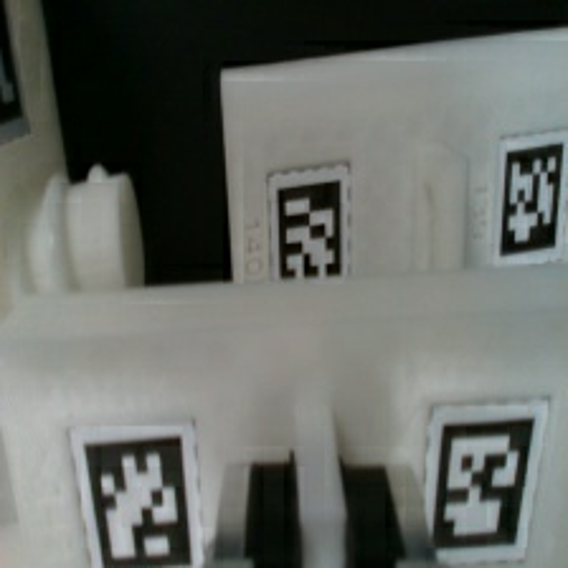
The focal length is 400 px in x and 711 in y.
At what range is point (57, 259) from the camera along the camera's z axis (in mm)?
92

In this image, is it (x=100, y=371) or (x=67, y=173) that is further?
(x=67, y=173)

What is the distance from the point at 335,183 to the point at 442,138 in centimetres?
3.5

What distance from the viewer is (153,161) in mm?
129

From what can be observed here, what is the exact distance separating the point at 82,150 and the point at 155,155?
0.022 metres

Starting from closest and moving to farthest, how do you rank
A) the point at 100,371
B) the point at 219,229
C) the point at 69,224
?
the point at 100,371 → the point at 69,224 → the point at 219,229

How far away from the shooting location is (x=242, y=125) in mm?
119

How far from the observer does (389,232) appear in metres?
0.129

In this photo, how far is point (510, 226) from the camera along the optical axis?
0.134 m

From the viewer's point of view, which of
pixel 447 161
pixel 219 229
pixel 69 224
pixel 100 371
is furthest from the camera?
pixel 219 229

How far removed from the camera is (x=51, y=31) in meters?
0.119

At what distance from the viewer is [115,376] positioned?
0.071 metres

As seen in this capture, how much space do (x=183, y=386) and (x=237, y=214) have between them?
2.19 inches

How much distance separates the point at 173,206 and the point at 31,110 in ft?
0.135

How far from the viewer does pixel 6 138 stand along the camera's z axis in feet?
0.311

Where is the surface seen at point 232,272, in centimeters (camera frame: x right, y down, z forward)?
(-1.8, -0.1, 12.7)

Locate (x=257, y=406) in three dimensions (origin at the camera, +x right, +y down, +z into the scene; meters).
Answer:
(-0.006, 0.013, 0.073)

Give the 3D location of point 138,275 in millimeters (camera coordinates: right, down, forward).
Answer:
(-39, -1, 105)

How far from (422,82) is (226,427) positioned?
0.087 metres

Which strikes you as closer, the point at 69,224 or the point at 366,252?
the point at 69,224

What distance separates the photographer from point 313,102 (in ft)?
0.394

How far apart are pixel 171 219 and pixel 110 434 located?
6.6cm

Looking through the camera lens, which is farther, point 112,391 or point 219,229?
point 219,229
